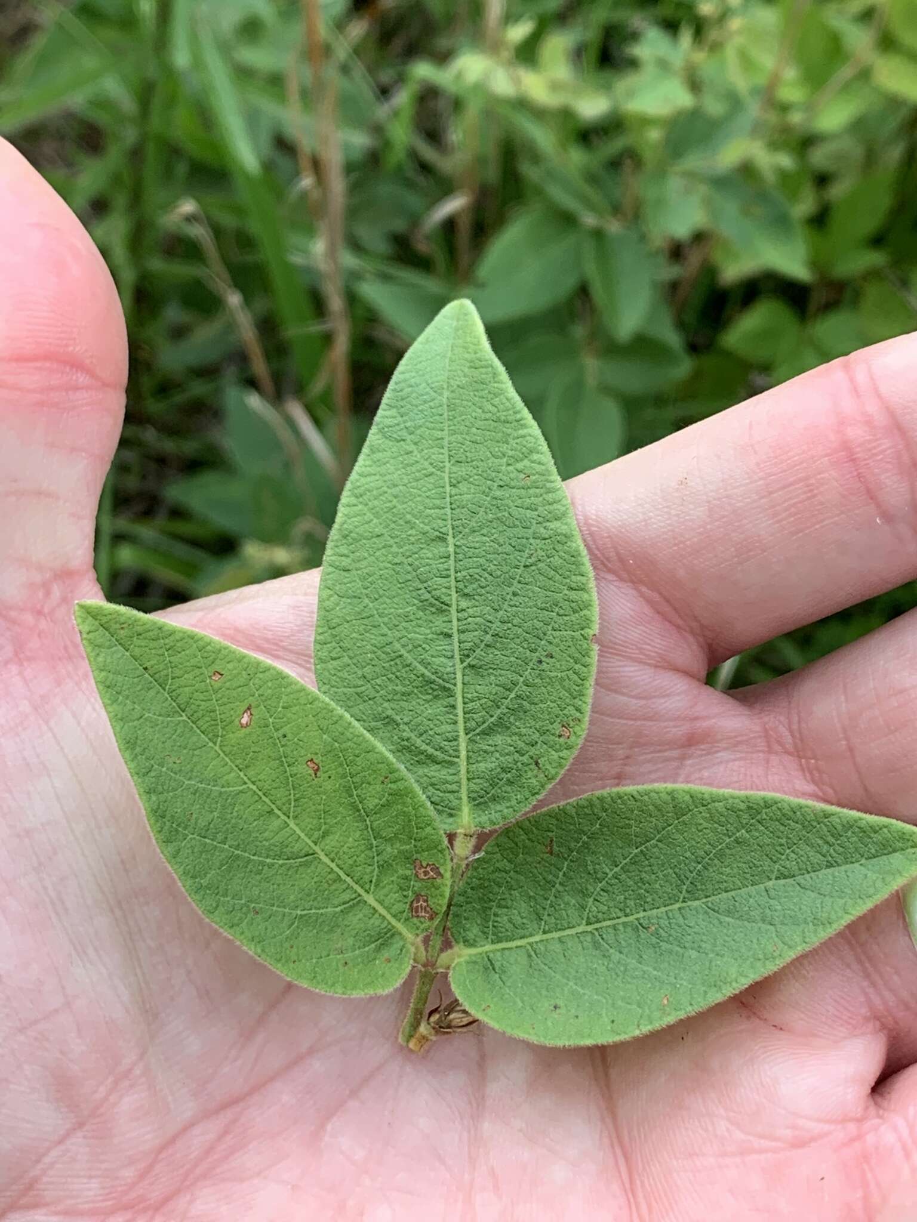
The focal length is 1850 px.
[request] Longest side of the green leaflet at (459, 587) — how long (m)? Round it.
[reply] Approximately 0.05 metres.
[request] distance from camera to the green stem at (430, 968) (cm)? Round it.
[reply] Approximately 20 centimetres.
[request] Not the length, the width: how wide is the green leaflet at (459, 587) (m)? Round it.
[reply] Approximately 0.03 metres.
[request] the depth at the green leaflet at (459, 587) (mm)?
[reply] Approximately 196 millimetres.
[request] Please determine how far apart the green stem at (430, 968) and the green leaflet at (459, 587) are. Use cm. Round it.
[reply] Approximately 4 centimetres.
